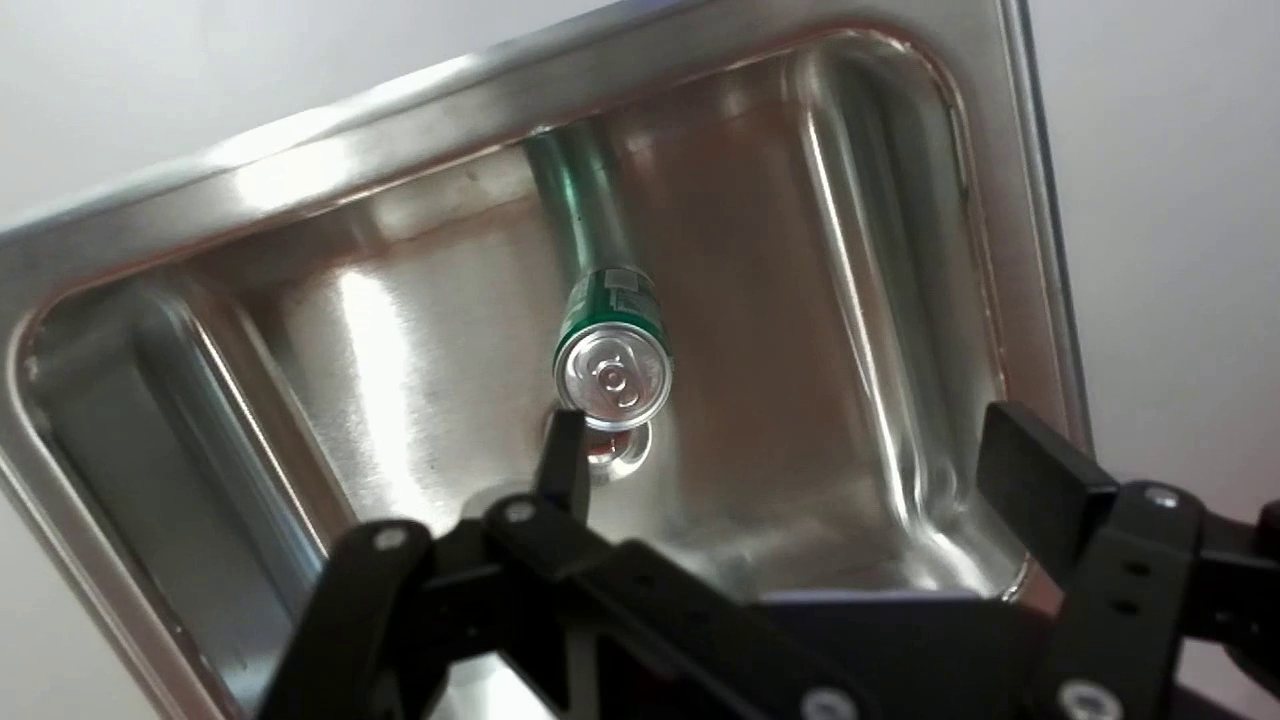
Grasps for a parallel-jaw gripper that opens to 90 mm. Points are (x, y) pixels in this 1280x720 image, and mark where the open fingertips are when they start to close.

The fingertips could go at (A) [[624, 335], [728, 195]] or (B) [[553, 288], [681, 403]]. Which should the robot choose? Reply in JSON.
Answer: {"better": "B", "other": "finger_hits_object"}

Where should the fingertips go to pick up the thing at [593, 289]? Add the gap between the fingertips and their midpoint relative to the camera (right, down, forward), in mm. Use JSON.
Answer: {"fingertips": [[536, 343], [690, 351]], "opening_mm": 75, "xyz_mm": [-15, -8, 359]}

